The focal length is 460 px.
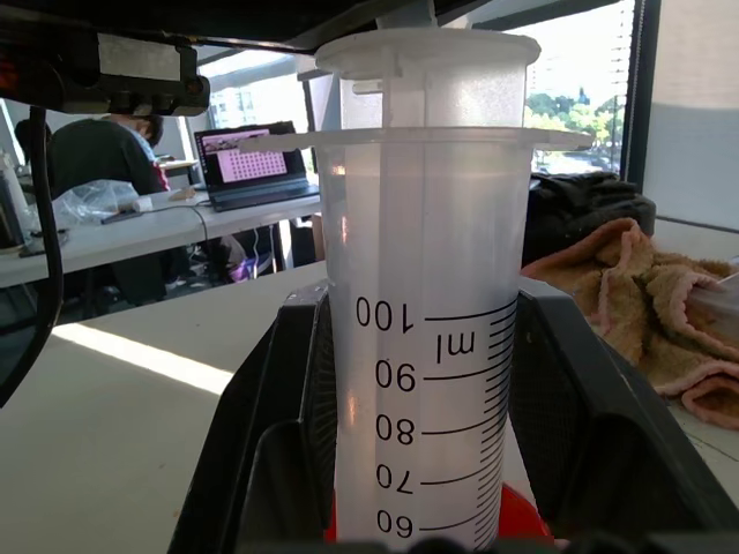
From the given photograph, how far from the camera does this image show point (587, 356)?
2.55 inches

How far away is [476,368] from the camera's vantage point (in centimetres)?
7.7

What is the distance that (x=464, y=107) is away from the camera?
71mm

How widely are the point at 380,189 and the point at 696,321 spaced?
14.69 inches

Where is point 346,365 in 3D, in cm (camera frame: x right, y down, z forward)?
(-0.3, 1.6, 8.3)

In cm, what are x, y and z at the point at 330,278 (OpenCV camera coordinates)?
(-0.6, 0.0, 8.3)

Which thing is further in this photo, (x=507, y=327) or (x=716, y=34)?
(x=716, y=34)

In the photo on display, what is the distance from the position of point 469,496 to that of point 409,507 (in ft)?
0.038

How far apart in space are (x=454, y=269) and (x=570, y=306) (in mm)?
22

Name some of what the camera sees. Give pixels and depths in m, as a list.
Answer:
- syringe (422,346): 0.075 m

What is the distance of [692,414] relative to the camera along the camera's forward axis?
0.277 metres

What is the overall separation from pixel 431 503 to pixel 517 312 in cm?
3.9

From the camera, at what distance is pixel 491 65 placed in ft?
0.232

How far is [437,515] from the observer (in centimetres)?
8.6

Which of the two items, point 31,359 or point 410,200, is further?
point 31,359

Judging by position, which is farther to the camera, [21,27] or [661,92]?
[661,92]

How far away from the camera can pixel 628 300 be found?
0.377 m

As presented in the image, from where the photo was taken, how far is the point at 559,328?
0.070 metres
